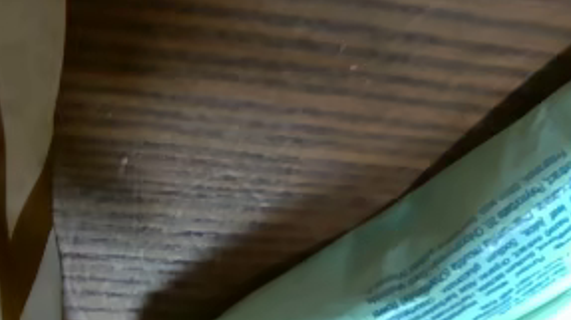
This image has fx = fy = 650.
**Estimate how far from the lens pixel (20, 167) is. A rough figure will do.**
4 in

**What's the 3D distance pixel (476, 285) to pixel (20, 167)? A rough figure will do.**
3 in

**What is the direct line distance between pixel (384, 12) and pixel (124, 171)? A rough figure will do.**
2 in

**What's the camera's distance to pixel (257, 229)? A rough figure will do.**
5 in

**Please give distance of pixel (48, 0) from pixel (257, 229). A rough figure will do.**
2 in

**Depth to pixel (476, 285), please. A rough figure will do.**
4 in

**Is pixel (130, 175) less than 8.2 in from the camera?**
yes

**Give the depth of pixel (384, 12) relative to the camera. A rough figure will do.**
4 in

